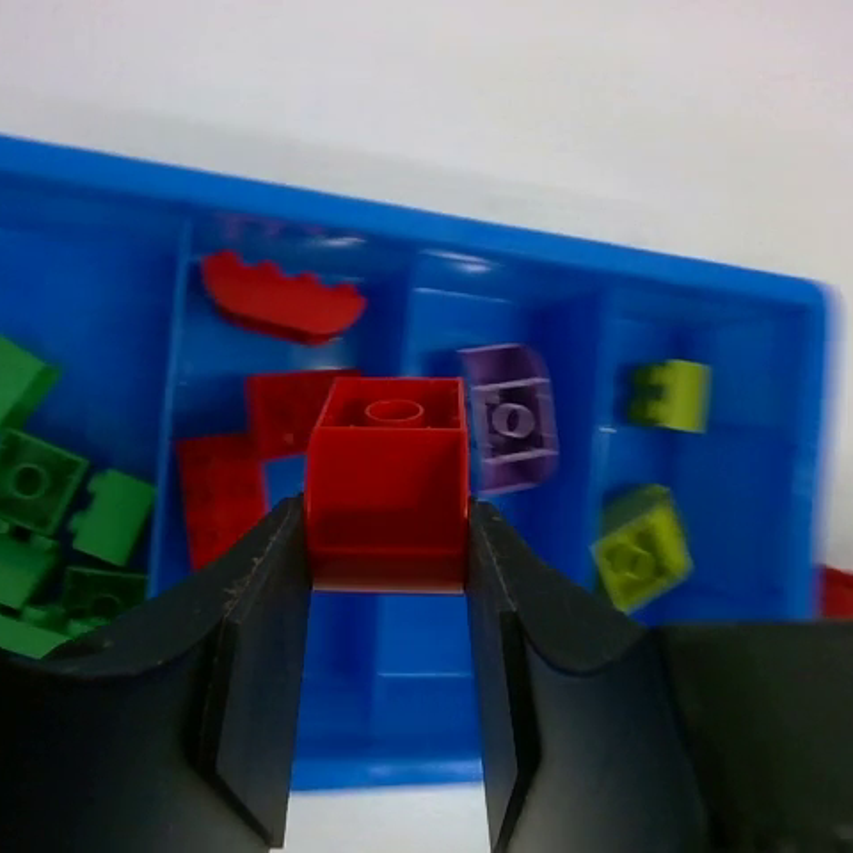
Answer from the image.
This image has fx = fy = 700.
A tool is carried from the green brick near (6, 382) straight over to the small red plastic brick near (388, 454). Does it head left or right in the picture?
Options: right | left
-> right
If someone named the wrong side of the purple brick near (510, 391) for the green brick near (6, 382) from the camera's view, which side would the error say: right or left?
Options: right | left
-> right
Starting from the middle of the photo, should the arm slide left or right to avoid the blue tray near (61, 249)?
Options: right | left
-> right
